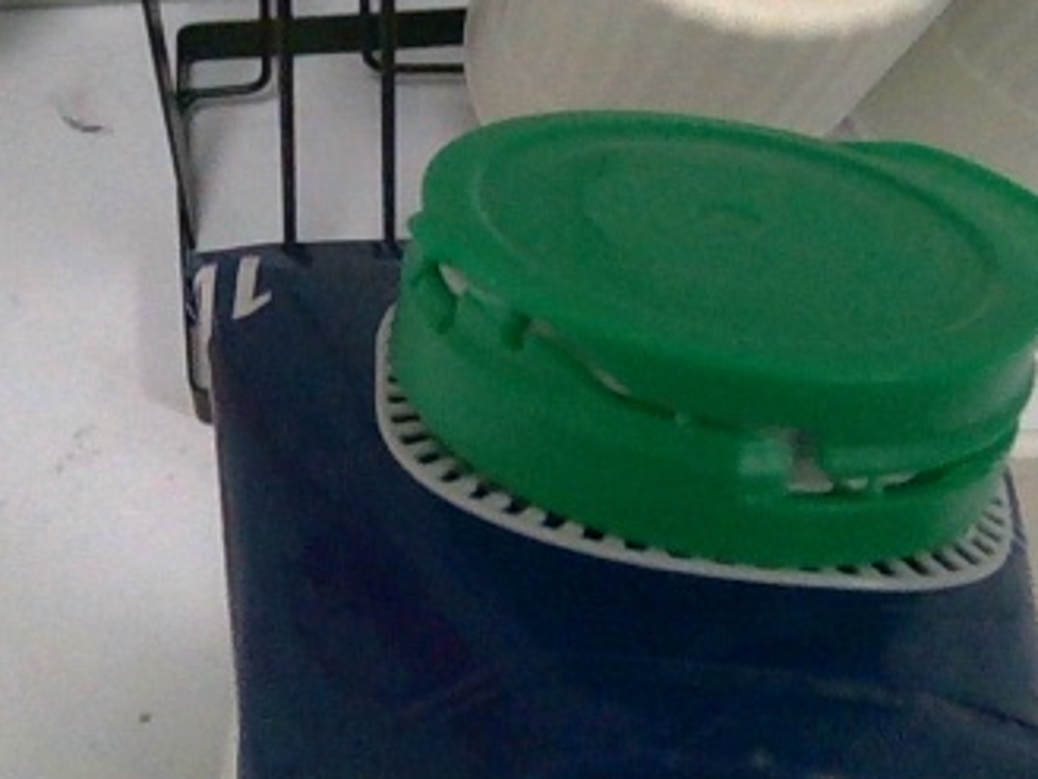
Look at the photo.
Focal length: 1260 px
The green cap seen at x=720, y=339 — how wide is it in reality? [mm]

38mm

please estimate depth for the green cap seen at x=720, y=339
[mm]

71mm

